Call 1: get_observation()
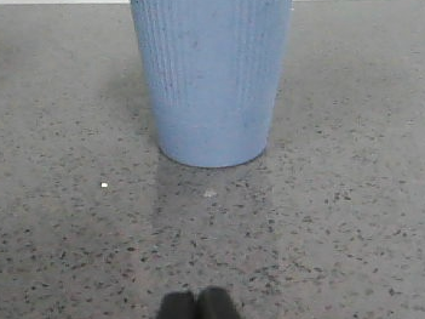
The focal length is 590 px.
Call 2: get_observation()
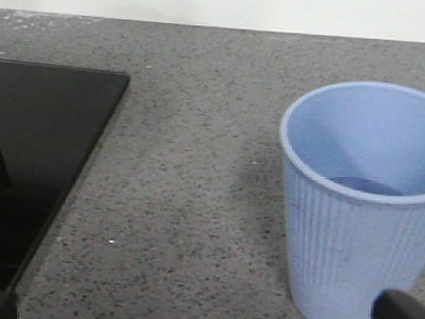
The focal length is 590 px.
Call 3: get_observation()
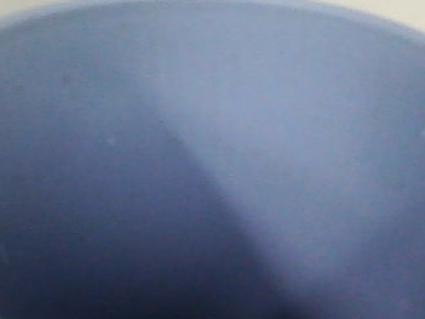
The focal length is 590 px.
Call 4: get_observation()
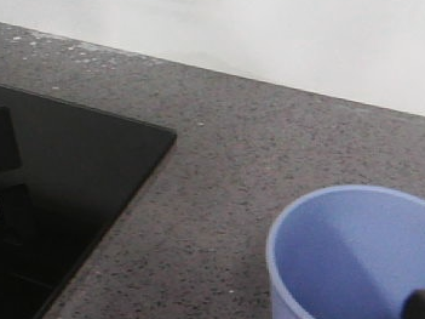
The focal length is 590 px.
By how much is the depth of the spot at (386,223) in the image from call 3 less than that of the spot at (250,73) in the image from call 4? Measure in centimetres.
40.5 centimeters
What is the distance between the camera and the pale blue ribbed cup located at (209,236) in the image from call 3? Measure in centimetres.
approximately 12.2 centimeters
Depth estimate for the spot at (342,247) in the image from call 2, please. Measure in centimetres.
approximately 24.9 centimeters
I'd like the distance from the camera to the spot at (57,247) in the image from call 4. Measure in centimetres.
approximately 35.1 centimeters
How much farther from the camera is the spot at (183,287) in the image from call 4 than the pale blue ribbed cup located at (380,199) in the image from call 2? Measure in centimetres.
11.6 centimeters
